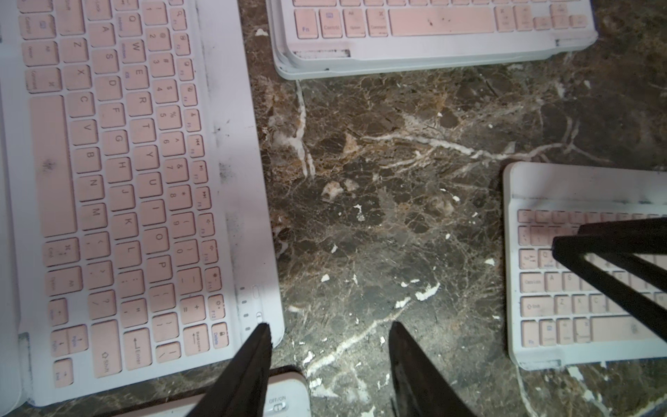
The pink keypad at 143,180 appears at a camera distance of 14.9 cm.
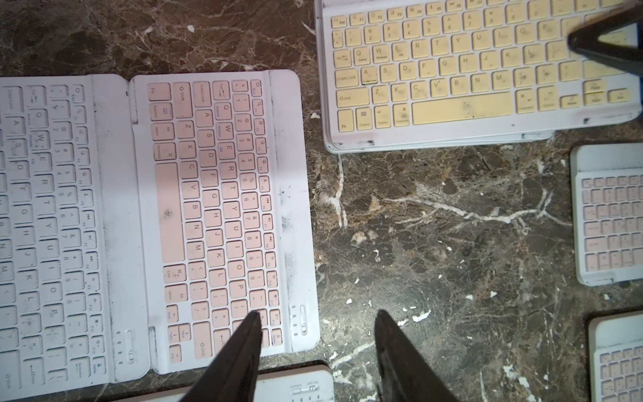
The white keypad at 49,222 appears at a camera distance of 18.7 cm.
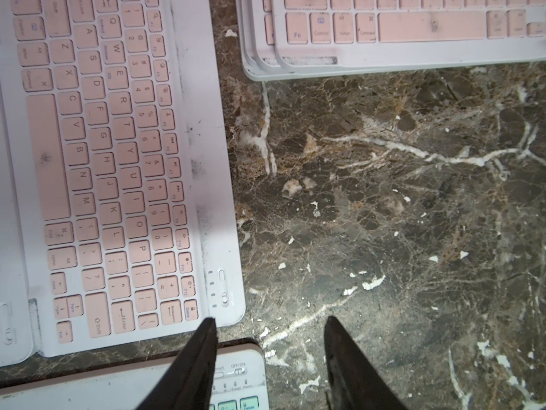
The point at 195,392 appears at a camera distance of 7.1 cm.
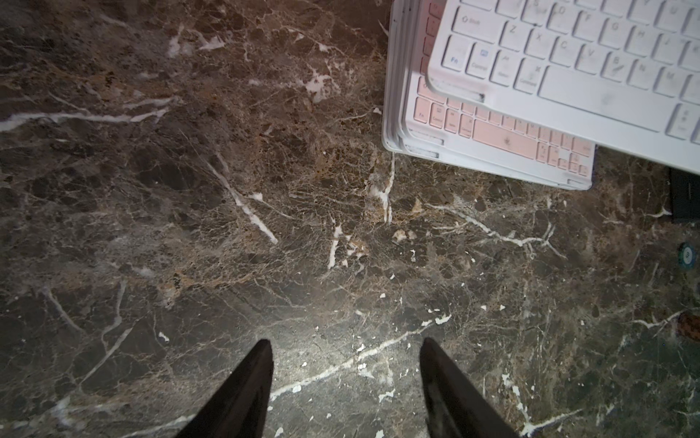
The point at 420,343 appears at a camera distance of 26.4 cm.
